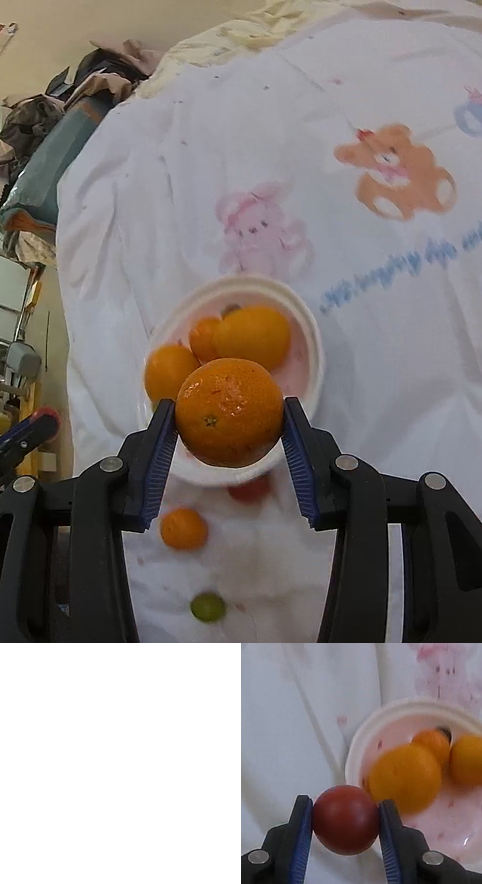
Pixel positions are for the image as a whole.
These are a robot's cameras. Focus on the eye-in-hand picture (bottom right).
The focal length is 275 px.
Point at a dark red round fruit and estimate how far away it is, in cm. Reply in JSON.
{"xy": [346, 827], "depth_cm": 11.1}
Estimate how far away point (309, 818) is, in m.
0.115
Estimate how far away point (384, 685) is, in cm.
30.9
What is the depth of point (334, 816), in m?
0.113
